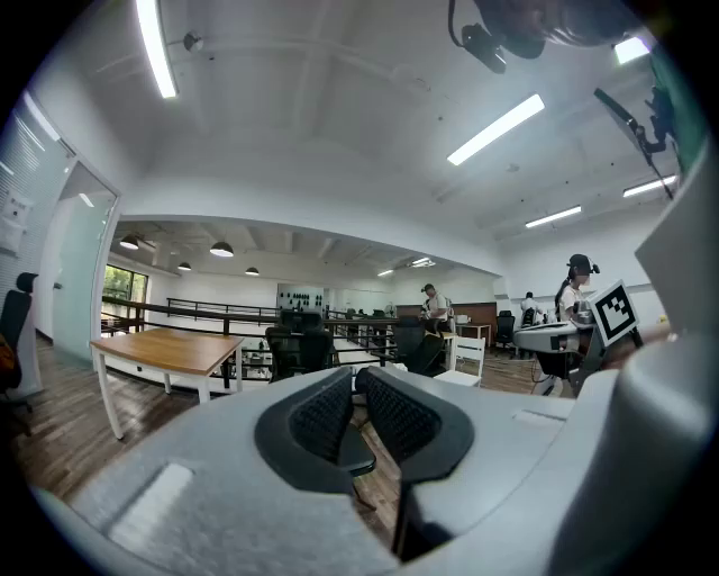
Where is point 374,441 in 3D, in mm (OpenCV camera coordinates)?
(130, 1343, 1135)

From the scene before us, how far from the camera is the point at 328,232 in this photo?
2.239 meters

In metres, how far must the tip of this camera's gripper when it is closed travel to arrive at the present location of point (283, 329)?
1.246

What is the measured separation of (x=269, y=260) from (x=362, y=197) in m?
4.016

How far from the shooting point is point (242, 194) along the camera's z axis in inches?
71.59

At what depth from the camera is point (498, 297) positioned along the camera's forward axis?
4.268 metres

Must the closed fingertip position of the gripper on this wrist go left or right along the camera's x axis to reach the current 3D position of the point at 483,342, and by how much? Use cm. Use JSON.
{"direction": "right", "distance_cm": 135.6}

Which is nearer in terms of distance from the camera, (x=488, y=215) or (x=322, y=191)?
(x=322, y=191)

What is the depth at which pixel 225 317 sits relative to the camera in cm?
165.5

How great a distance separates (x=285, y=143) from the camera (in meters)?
2.117

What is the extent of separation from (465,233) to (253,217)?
165.73 inches

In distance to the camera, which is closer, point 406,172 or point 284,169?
point 284,169

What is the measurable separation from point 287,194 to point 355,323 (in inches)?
80.25

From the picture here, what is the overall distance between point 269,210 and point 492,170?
3675 mm

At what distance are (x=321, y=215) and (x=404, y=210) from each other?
1519 mm

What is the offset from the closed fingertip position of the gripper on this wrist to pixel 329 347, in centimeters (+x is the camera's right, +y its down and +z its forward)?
(-24.5, 44.5, 117.9)

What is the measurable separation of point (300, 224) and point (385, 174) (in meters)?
1.899

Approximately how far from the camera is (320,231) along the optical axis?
2206 millimetres

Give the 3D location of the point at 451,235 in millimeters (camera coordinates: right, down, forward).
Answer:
(1946, -1041, 3267)

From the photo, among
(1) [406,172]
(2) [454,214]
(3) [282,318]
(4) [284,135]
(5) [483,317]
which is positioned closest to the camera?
(3) [282,318]

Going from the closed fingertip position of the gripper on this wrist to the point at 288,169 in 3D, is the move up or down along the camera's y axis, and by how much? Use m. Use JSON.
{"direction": "up", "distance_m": 1.755}

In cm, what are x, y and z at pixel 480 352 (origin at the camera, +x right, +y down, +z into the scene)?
(134.2, 75.8, 157.3)

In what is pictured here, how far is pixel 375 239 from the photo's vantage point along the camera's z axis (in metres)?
2.502

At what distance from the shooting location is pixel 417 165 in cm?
260.1

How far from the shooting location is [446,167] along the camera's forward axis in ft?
8.065

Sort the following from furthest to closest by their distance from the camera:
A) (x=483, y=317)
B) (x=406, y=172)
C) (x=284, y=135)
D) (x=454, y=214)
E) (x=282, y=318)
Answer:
(x=483, y=317), (x=454, y=214), (x=406, y=172), (x=284, y=135), (x=282, y=318)

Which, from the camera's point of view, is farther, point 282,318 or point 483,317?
point 483,317
